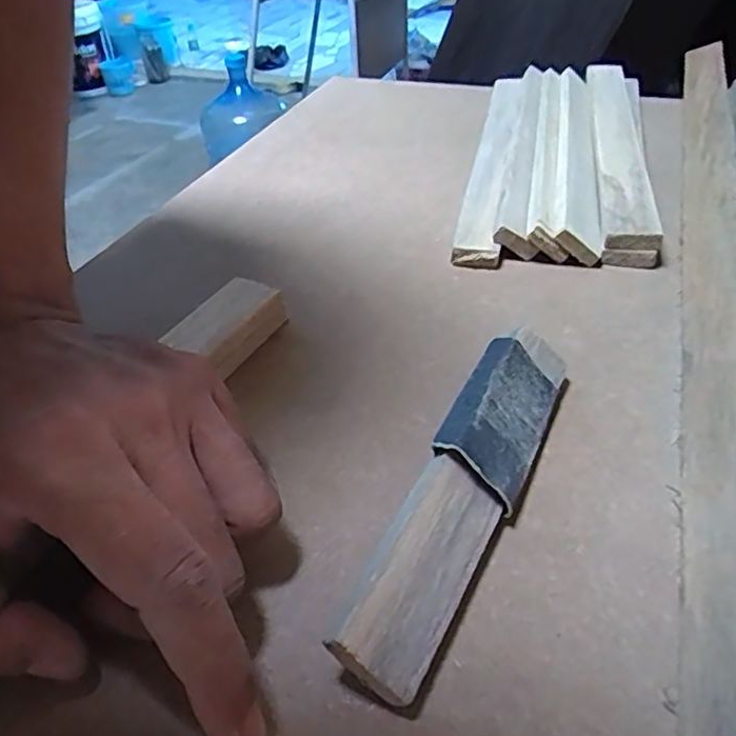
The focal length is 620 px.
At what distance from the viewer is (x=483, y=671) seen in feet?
0.566

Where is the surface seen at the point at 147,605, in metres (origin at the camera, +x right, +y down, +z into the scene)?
(-0.052, 0.056, 0.141)

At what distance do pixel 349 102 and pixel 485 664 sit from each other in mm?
531

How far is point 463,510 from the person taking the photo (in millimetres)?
195

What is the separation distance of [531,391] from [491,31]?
1.789 ft

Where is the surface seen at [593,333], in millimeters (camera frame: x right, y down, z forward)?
(103, -16, 285)

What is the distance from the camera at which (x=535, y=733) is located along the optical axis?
16.0cm

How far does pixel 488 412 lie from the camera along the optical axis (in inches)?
8.43

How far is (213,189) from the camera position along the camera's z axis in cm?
42.9

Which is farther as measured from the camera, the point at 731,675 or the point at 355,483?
the point at 355,483

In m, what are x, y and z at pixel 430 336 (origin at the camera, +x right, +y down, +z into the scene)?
(0.029, -0.014, 0.288)

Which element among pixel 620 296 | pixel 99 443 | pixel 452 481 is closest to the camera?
pixel 99 443

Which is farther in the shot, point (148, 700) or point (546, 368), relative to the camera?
point (546, 368)

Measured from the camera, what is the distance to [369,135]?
51.6cm

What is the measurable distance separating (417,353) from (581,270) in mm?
112

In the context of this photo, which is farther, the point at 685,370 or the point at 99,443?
the point at 685,370

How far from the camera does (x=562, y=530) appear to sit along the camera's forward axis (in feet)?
0.679

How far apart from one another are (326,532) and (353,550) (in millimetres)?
12

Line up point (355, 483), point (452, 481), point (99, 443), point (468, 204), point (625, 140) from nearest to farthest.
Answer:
point (99, 443) → point (452, 481) → point (355, 483) → point (468, 204) → point (625, 140)

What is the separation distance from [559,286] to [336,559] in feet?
0.637

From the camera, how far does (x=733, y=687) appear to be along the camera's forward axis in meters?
0.156

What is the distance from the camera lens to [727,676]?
0.158 metres

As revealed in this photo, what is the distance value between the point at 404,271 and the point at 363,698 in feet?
0.715
